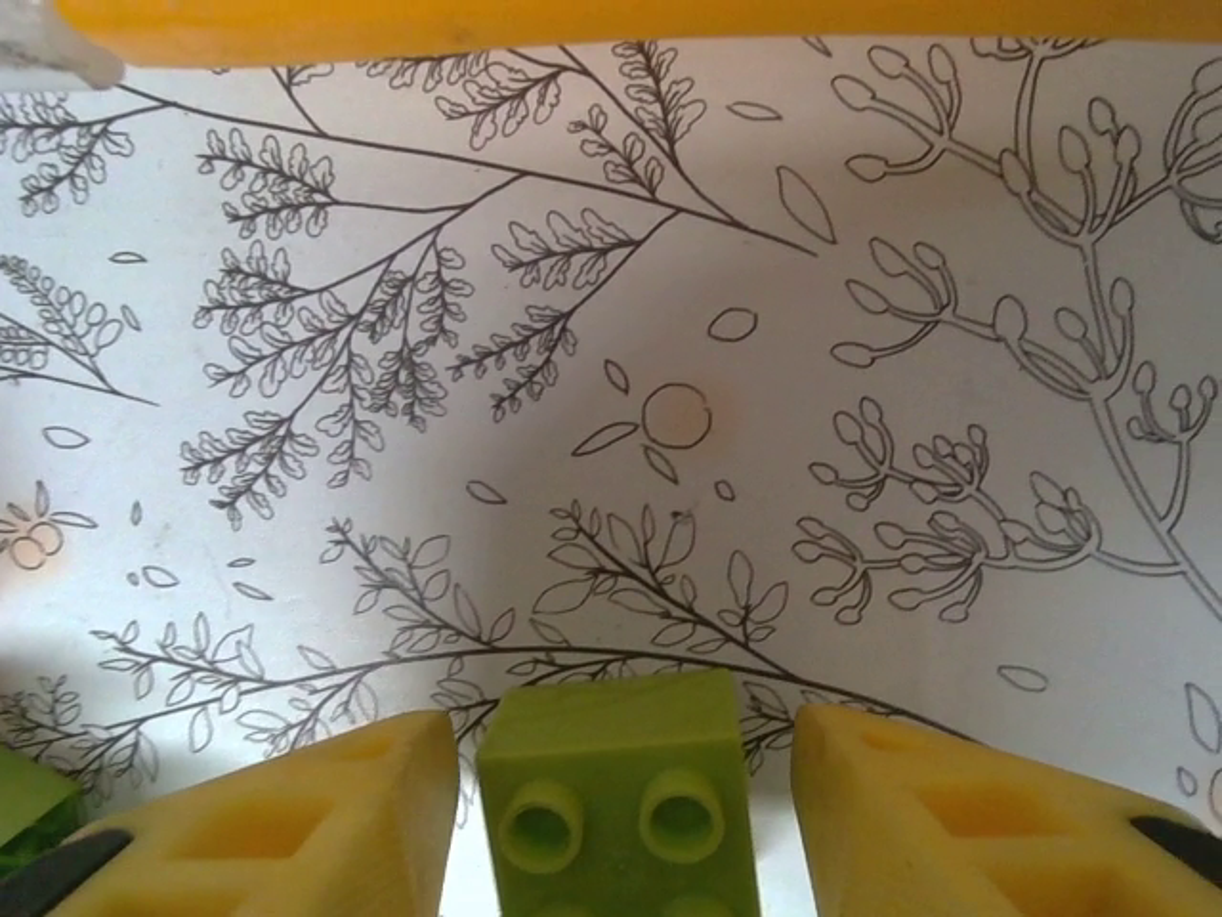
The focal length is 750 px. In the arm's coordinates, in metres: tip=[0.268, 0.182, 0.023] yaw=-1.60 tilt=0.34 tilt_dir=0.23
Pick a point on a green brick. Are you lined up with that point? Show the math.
Green brick: pixel (613, 782)
Spot straight below the gripper: (626, 742)
Error right in the picture ≈ -0.001 m
Error up in the picture ≈ 0.001 m
Picture right, in the arm's axes = (cos(yaw), sin(yaw)) = (cos(-1.60), sin(-1.60)) = (-0.029, -1.000)
Picture up, in the arm's axes = (-sin(yaw), cos(yaw)) = (1.000, -0.029)
Move = error right × picture right + error up × picture up = -0.001 × (-0.029, -1.000) + 0.001 × (1.000, -0.029) = (0.001, 0.001) m
Goal = tip + move = (0.268, 0.182) + (0.001, 0.001) = (0.269, 0.183) m
Length of the move = √(0.001² + 0.001²) = 0.001 m
Lined up (within 0.02 m)? 0.001 < 0.02, so yes
